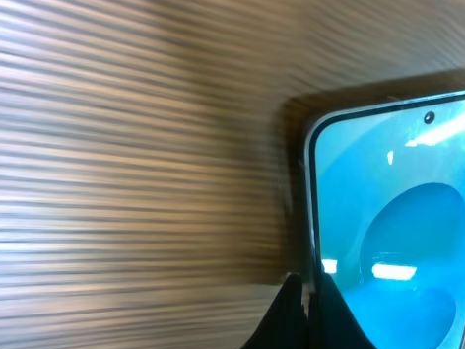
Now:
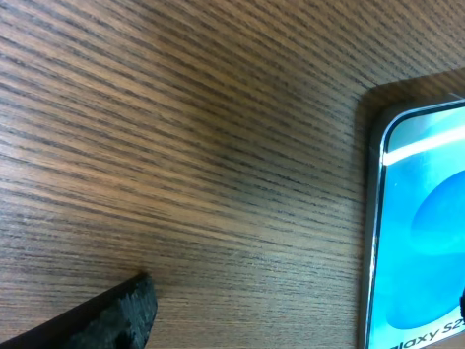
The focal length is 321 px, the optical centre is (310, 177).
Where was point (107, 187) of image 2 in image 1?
out of view
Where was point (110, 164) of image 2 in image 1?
out of view
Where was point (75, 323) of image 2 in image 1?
on the gripper
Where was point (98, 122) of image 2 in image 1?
out of view
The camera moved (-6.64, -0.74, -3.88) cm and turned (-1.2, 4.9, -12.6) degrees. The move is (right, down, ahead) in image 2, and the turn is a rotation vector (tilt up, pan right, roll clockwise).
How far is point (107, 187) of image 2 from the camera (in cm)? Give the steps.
In image 1: out of view, so can't triangulate
Depth by eye ~ 7.8 cm
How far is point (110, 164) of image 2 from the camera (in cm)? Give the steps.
In image 1: out of view, so can't triangulate
Depth by eye ~ 7.5 cm
